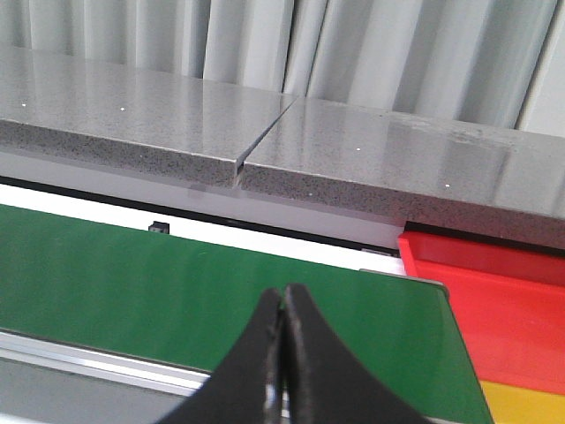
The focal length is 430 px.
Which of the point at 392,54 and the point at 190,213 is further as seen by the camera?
the point at 392,54

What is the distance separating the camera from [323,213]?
561 millimetres

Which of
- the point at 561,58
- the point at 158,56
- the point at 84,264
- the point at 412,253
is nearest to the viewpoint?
the point at 84,264

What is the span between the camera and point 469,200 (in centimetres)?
52.0

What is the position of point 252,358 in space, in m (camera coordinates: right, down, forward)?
(-0.005, 0.028, 0.079)

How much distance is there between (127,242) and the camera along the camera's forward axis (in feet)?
1.232

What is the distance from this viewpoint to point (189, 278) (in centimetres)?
33.9

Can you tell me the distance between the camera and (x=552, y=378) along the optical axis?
15.29 inches

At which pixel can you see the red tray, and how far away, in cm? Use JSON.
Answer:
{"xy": [494, 301], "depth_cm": 49.6}

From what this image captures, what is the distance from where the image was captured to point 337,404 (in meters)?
0.064

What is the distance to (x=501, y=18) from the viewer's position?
3.376 ft

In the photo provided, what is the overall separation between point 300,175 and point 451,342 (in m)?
0.274

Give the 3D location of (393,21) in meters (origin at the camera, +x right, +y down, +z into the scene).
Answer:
(0.279, -0.443, 1.079)

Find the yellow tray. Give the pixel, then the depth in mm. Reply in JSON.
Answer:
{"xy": [525, 405], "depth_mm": 335}

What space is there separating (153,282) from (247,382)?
275 mm

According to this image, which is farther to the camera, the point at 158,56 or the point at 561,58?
the point at 158,56

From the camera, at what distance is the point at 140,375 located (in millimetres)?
262

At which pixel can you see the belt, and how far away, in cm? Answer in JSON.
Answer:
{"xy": [177, 283], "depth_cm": 33.2}

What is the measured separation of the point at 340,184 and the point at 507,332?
9.27 inches

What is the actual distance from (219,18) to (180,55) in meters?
0.140
